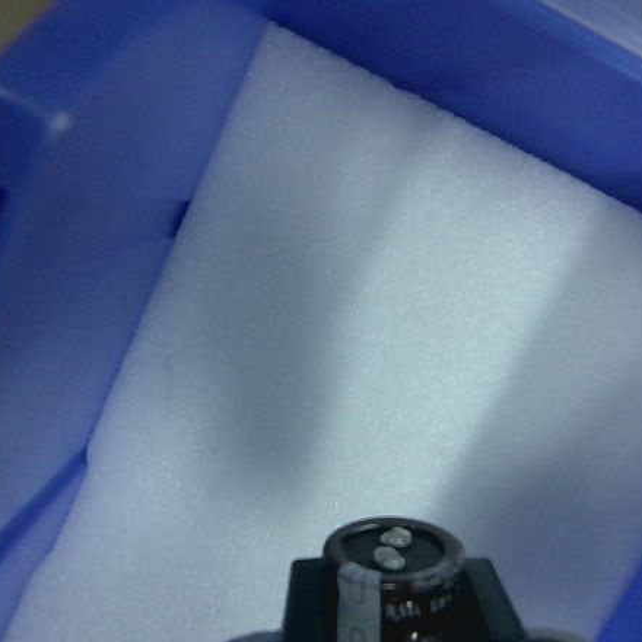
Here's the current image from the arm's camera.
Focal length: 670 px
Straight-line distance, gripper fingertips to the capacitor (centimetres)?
Around 3.1 cm to the capacitor.
